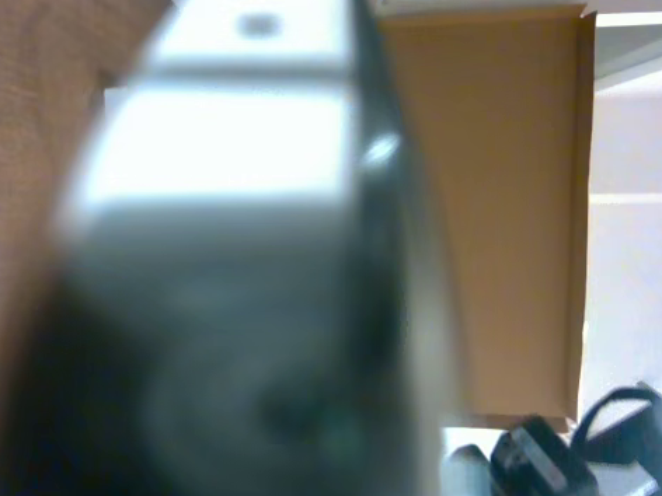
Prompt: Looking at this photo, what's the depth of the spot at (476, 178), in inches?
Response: Estimated at 36.8 in.

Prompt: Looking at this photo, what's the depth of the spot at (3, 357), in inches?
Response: Estimated at 14.2 in.

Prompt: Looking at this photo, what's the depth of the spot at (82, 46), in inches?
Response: Estimated at 19.4 in.

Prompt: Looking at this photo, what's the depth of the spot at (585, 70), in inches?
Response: Estimated at 36.0 in.

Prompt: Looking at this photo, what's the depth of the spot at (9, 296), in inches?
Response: Estimated at 14.6 in.

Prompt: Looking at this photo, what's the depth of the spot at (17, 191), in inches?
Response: Estimated at 15.1 in.

